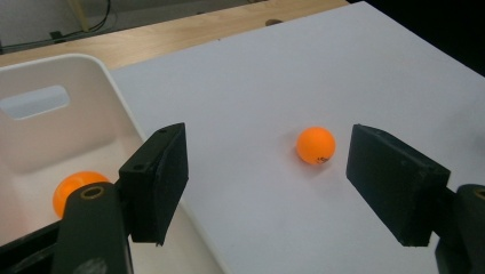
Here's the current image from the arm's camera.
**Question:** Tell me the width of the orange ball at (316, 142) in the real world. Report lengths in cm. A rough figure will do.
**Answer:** 4 centimeters

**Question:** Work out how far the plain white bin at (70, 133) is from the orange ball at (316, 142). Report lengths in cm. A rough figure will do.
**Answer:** 23 centimeters

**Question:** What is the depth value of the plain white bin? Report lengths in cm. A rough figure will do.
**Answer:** 22 centimeters

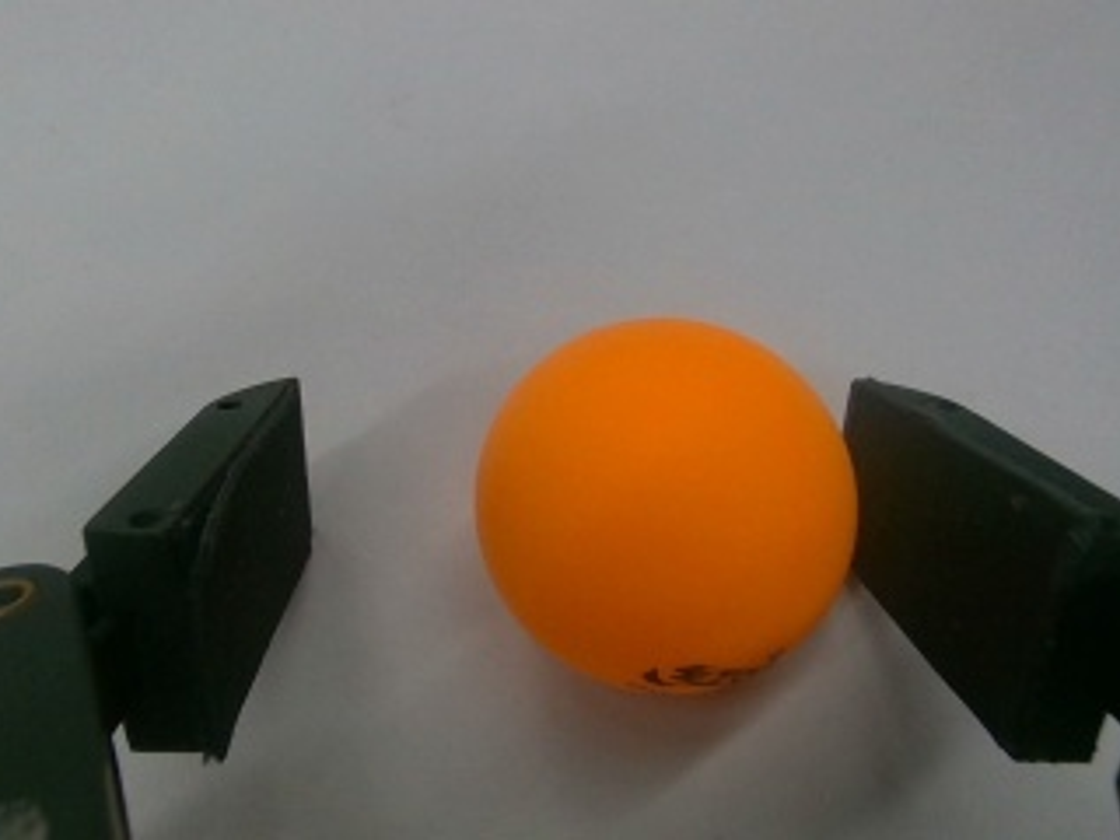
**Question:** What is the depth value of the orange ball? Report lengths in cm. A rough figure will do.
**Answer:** 7 centimeters

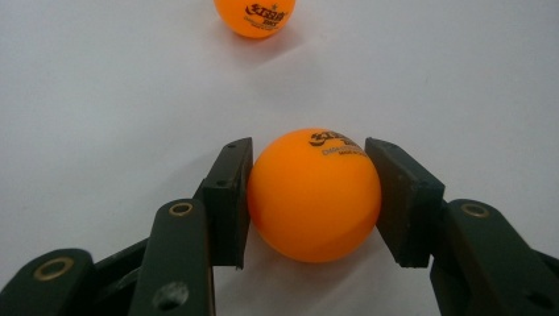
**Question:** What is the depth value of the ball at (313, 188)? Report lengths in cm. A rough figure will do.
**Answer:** 6 centimeters

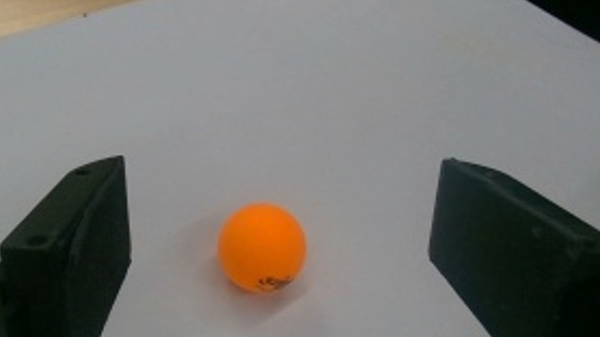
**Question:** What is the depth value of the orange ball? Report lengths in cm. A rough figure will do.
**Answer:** 20 centimeters

